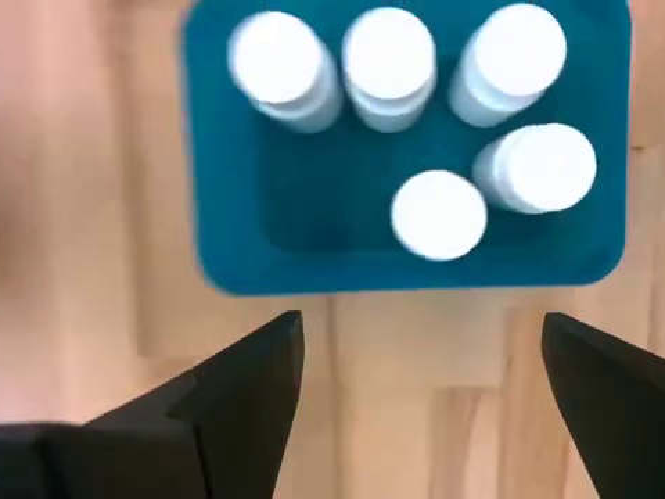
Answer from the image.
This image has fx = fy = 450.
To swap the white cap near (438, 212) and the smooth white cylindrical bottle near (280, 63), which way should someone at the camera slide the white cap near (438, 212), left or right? left
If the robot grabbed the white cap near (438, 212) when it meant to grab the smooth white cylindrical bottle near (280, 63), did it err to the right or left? right
